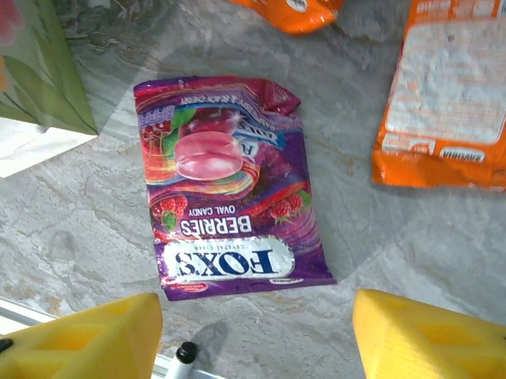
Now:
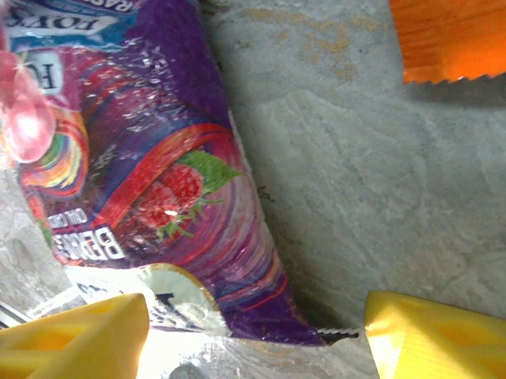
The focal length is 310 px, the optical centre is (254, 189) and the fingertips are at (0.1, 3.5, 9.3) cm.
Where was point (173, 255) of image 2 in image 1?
[278, 231]
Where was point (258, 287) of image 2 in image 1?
[313, 247]
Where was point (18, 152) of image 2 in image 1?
[193, 174]
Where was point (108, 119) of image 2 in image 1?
[272, 172]
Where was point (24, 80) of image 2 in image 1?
[233, 148]
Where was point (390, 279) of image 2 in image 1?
[354, 255]
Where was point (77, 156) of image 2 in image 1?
[249, 182]
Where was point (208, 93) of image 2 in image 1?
[305, 170]
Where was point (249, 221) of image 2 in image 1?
[314, 221]
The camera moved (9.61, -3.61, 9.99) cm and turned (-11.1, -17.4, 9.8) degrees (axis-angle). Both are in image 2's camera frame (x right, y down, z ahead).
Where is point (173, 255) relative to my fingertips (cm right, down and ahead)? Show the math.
Same point in image 1: (278, 231)
Lens distortion: small
With the camera's turn undone = (278, 231) rotated by (11.1, 17.4, -9.8) degrees = (380, 158)
Parallax in x = 380 − 173 = 207 px
Pixels from centre = 380 − 254 = 126 px
Depth = (focal length × move right − pixels from centre × move ahead) / parallax = (310 × 9.61 − 126 × 9.99) / 207 = (2979.1 − 1258.74) / 207 = 1720.36 / 207 = 8.3 cm
Right of the camera = (x − centre x) × depth / focal length = (173 − 254) × 8.3 / 310 = -2.2 cm
Down from the camera = (y − centre y) × depth / focal length = (255 − 189) × 8.3 / 310 = 1.8 cm
From the fingertips = (right, down, depth) − fingertips = (-2.2, 1.8, 8.3) − (0.1, 3.5, 9.3) = (-2.3, -1.7, -1.0) cm
Between the fingers? no
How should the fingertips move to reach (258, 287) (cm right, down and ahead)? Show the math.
Same point in image 1: (313, 247)
Lens distortion: small
With the camera's turn undone = (313, 247) rotated by (11.1, 17.4, -9.8) degrees = (423, 169)
Parallax in x = 423 − 258 = 165 px
Pixels from centre = 423 − 254 = 169 px
Depth = (focal length × move right − pixels from centre × move ahead) / parallax = (310 × 9.61 − 169 × 9.99) / 165 = (2979.1 − 1688.31) / 165 = 1290.79 / 165 = 7.8 cm
Right of the camera = (x − centre x) × depth / focal length = (258 − 254) × 7.8 / 310 = 0.1 cm
Down from the camera = (y − centre y) × depth / focal length = (287 − 189) × 7.8 / 310 = 2.5 cm
From the fingertips = (right, down, depth) − fingertips = (0.1, 2.5, 7.8) − (0.1, 3.5, 9.3) = (0.0, -1.0, -1.5) cm
Between the fingers? maybe
